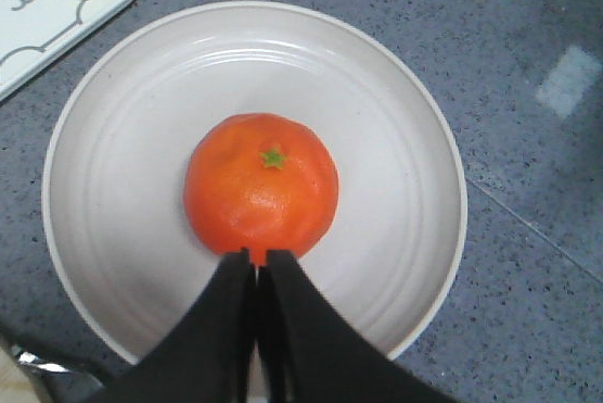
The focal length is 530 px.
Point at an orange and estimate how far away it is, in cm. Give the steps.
Pixel: (261, 175)
Endpoints: (188, 168), (335, 208)
Size in the image = sqrt((335 - 188)**2 + (208 - 168)**2) = 152 px
True size ~ 6.7 cm
Distance = focal length * true size / size in the image = 530 * 6.7 / 152 = 23.4 cm
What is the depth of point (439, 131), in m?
0.275
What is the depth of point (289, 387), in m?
0.079
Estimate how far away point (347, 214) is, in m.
0.279
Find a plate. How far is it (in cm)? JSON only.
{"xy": [210, 62], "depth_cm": 29.6}
